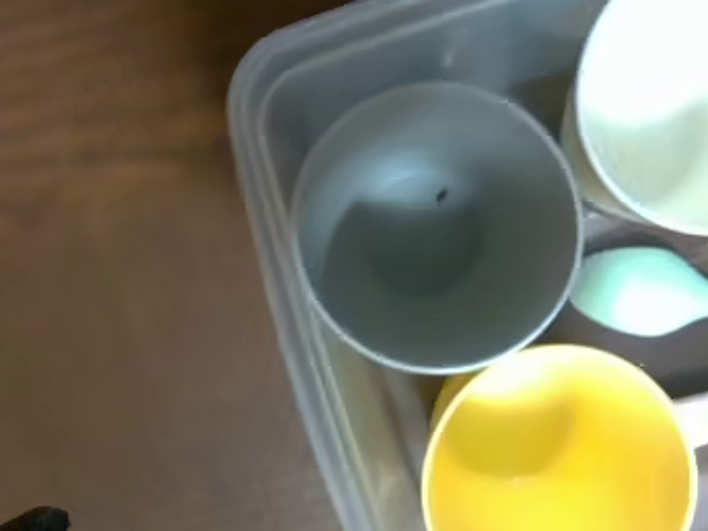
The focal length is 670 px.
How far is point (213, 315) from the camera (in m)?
0.266
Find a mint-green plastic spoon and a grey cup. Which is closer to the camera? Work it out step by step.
Mint-green plastic spoon: at (645, 295), depth ≈ 25.1 cm
Grey cup: at (439, 213), depth ≈ 22.1 cm
Comparison: 22.1 < 25.1
Closer to the camera: grey cup
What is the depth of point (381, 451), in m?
0.268
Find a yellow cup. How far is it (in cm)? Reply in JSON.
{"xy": [562, 464], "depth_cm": 21.0}
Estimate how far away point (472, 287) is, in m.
0.200
